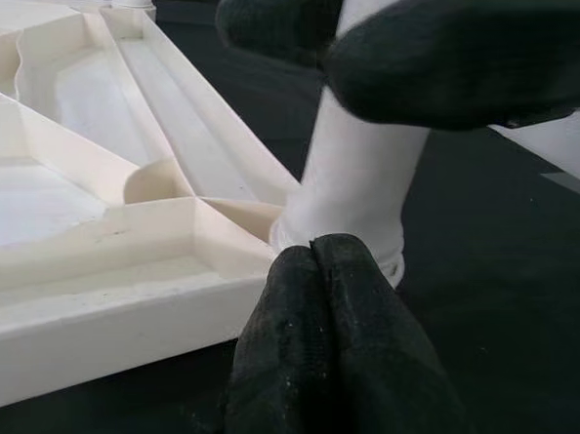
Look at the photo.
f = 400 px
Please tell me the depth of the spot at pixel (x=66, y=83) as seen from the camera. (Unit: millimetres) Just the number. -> 310
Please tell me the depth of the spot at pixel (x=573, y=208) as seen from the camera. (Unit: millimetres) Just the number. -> 325
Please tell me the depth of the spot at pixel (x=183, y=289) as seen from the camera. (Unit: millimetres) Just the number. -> 136
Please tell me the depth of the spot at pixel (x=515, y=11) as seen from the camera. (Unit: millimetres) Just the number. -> 73
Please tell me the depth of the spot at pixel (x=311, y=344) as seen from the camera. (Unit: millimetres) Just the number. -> 61
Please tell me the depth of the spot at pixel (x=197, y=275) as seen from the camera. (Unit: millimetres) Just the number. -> 162
